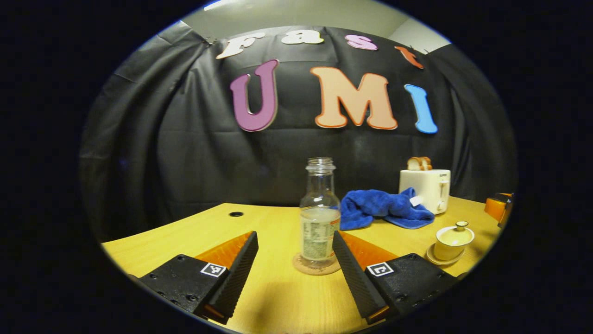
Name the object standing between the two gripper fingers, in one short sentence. It is a clear glass bottle.
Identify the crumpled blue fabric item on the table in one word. Towel
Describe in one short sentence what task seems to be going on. The gripper seems to be reaching to grasp or set down a bottle on a coaster.
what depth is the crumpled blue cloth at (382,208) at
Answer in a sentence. I'd estimate 334 mm.
